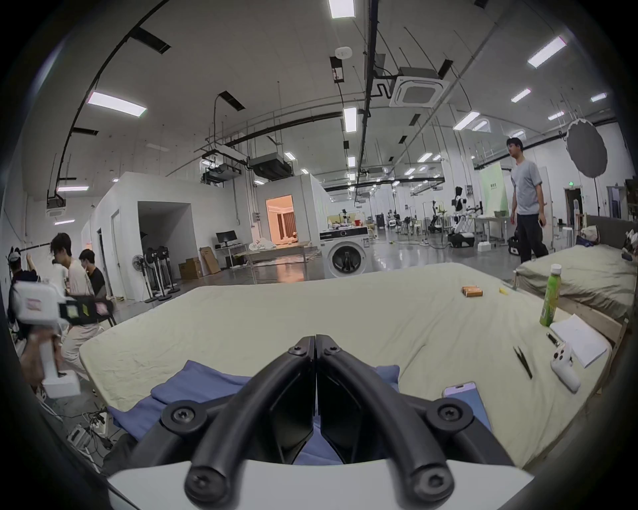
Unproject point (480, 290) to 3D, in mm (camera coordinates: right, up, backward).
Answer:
(653, -143, -575)

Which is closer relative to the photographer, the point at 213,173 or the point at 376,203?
the point at 213,173

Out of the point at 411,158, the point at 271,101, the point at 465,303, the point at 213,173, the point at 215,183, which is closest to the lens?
the point at 465,303

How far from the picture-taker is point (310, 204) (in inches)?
281.43

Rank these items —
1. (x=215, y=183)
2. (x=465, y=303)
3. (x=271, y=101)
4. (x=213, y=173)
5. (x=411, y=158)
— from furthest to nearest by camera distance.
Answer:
(x=411, y=158) > (x=215, y=183) > (x=213, y=173) > (x=271, y=101) > (x=465, y=303)

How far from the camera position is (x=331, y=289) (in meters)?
0.989

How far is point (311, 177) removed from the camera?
702.6cm

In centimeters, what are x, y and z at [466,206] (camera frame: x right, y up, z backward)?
(371.9, 124.1, -371.9)

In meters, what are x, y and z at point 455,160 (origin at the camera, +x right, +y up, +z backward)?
(5.015, 3.508, -5.217)

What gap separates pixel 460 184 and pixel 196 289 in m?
7.851

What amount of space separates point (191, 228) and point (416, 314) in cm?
629.9

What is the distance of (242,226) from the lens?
6.888 m

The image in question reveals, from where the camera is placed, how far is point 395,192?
776.1 centimetres

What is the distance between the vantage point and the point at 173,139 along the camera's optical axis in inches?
194.70

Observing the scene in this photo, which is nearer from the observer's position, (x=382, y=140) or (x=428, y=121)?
(x=428, y=121)

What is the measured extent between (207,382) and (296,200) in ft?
24.033

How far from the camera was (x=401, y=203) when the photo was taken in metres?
7.856

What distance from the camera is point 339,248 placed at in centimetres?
231.8

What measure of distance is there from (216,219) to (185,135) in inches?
147.55

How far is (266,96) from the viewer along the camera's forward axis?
4416 mm

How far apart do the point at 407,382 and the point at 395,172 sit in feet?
30.864

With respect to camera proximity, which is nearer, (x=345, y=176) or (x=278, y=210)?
(x=278, y=210)

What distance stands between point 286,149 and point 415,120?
20.865 ft
